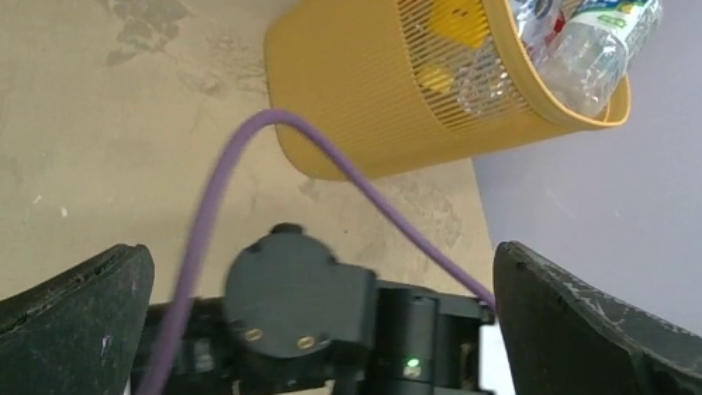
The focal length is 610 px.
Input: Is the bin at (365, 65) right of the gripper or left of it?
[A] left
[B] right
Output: B
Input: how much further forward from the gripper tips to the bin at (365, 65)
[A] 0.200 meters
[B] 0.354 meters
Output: B
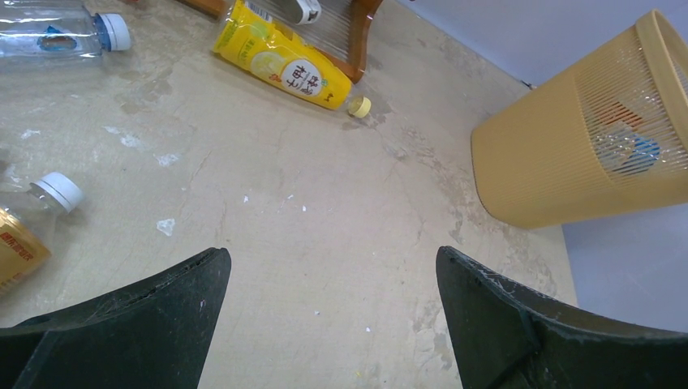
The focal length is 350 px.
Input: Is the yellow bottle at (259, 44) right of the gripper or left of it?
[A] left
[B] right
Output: A
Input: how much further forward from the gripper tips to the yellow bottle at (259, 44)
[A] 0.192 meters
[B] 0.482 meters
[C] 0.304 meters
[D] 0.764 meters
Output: C
